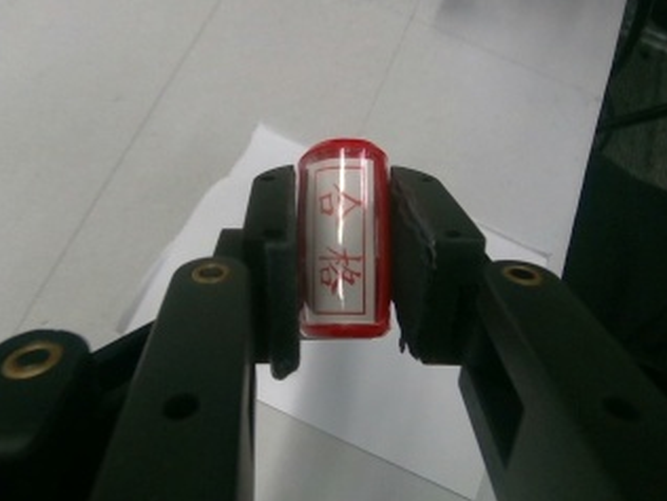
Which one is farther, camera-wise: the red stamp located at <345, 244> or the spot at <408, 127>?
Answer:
the spot at <408, 127>
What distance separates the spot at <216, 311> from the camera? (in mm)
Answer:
70 mm
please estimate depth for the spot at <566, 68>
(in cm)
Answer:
24.7 cm
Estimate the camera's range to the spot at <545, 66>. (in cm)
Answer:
24.5 cm
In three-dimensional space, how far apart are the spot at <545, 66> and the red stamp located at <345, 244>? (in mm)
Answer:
201 mm
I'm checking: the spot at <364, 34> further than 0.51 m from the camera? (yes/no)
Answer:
no
